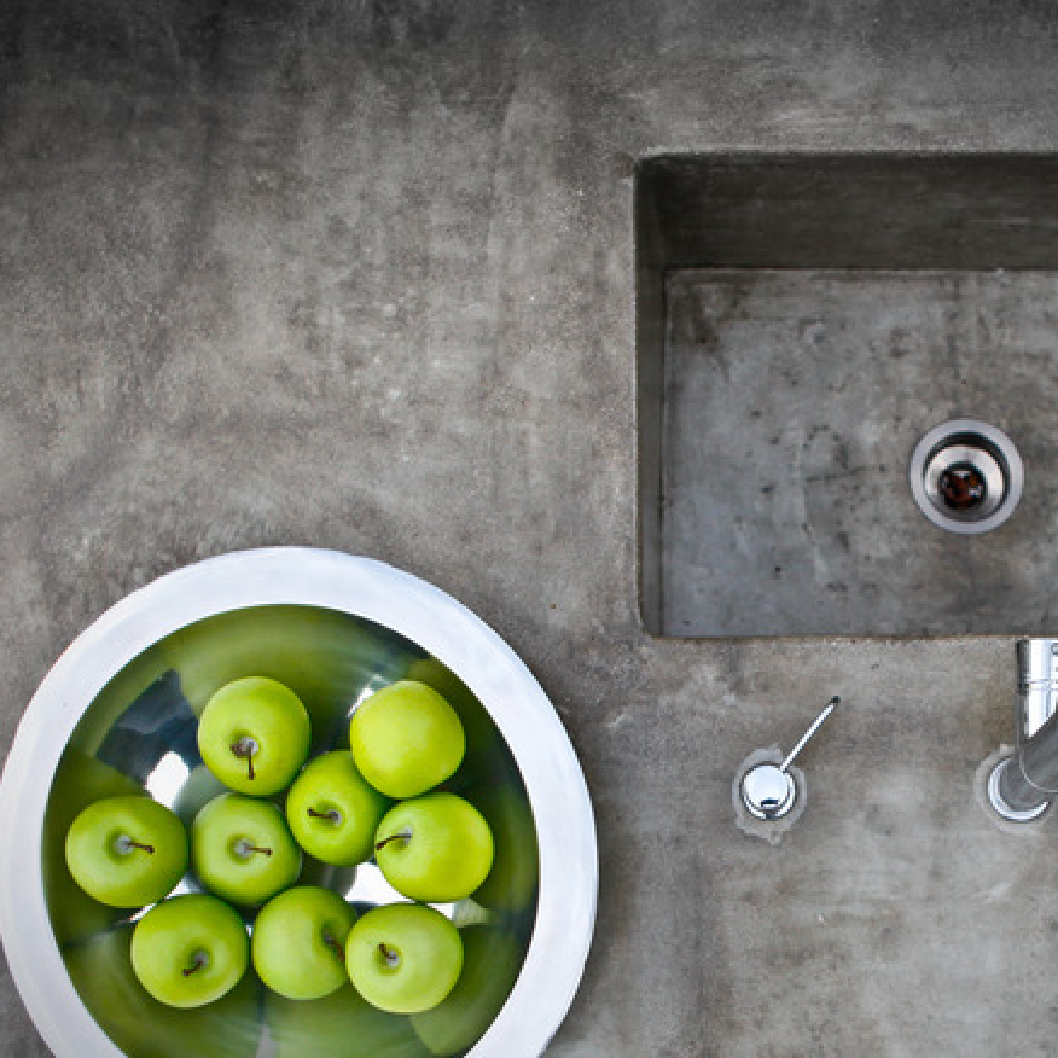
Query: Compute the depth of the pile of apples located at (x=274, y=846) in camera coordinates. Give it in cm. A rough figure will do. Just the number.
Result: 103
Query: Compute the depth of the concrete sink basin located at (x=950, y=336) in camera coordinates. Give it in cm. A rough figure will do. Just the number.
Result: 143
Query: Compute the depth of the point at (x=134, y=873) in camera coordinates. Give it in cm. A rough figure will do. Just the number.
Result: 103
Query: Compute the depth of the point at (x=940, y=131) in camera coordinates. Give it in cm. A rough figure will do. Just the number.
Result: 124
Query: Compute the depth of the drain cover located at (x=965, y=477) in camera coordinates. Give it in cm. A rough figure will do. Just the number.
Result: 141
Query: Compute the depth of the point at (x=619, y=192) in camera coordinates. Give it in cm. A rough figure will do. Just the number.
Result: 124
